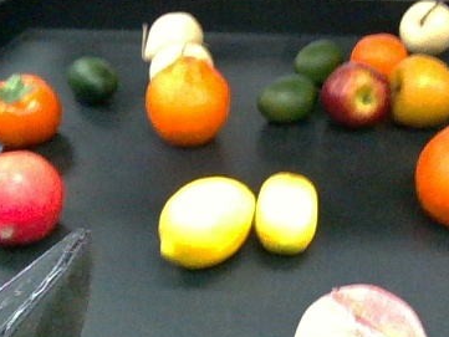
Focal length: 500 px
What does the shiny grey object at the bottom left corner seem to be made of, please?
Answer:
Metal or shiny plastic
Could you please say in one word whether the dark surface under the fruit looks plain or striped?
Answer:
Plain
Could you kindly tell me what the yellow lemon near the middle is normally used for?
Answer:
Flavouring food and drinks
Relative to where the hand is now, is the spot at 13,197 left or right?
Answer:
left
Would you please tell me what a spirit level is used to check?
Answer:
Whether a surface is level
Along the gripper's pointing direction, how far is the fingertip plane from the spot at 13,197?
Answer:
0.257 m
